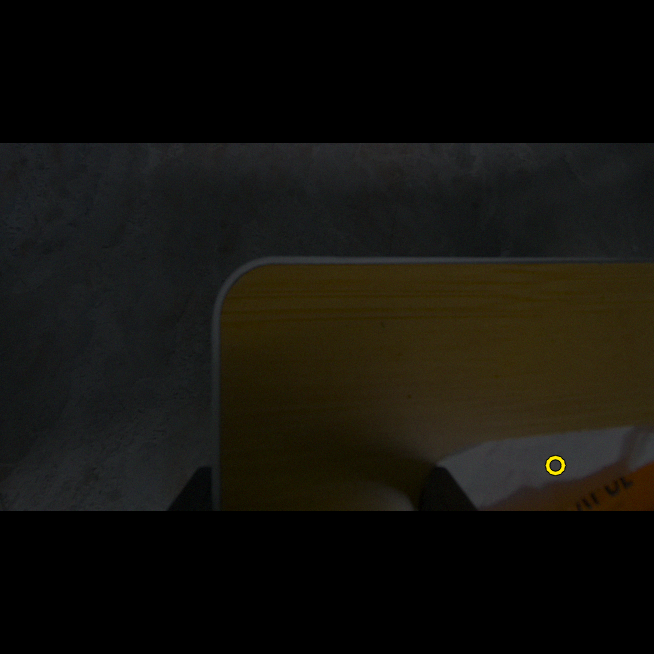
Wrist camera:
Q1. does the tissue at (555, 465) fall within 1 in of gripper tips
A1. no

